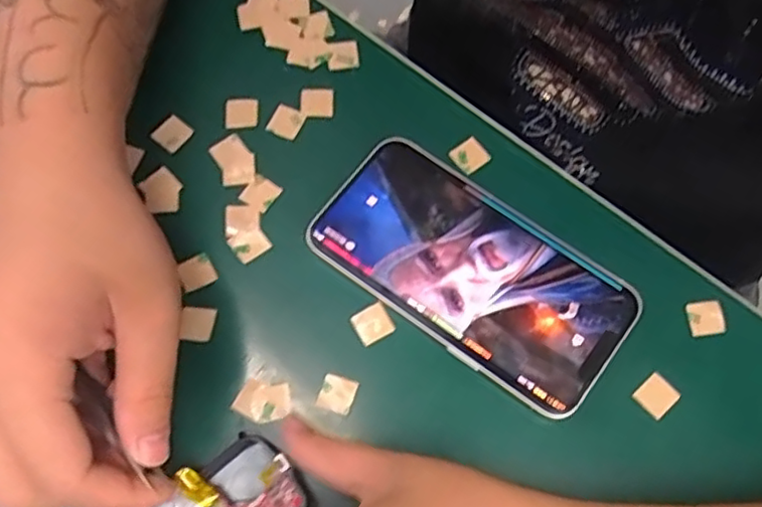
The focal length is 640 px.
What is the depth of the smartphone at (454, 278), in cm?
29.3
